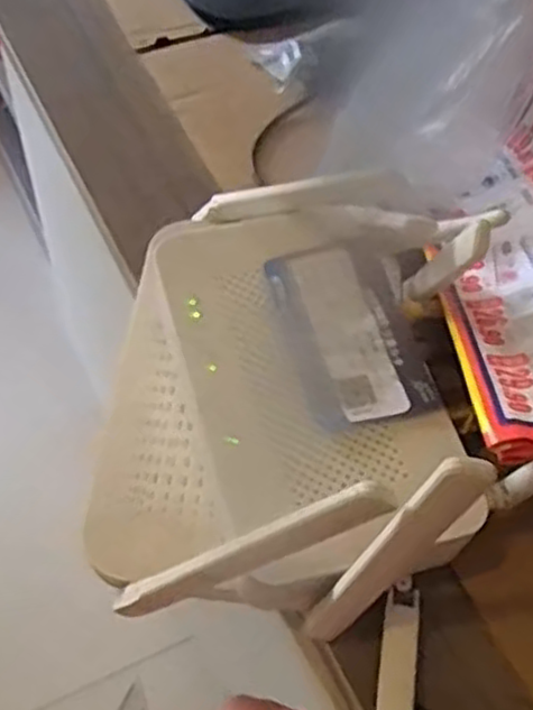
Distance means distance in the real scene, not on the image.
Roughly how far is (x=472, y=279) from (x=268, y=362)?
0.414 ft

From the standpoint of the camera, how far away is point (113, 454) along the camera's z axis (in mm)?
397

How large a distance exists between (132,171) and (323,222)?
0.187 meters

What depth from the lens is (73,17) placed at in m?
0.656

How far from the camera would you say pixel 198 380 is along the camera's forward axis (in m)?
0.372

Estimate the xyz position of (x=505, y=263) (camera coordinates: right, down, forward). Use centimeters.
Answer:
(12.8, -4.7, 43.1)

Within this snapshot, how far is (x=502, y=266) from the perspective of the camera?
1.410 ft

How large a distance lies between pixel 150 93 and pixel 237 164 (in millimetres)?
85

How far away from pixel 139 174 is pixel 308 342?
0.763 ft

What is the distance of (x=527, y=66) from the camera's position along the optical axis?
0.435 m

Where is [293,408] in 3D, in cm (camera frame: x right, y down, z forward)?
(1.2, 2.6, 36.6)

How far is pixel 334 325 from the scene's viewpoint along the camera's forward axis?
15.46 inches

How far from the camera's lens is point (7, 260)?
1.036 meters

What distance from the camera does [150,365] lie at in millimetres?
423

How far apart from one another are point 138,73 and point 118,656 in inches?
21.70

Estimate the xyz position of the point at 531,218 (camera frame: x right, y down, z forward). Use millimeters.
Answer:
(147, -74, 450)

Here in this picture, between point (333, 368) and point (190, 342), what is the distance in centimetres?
7.0

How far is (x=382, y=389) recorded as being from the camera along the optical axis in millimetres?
371
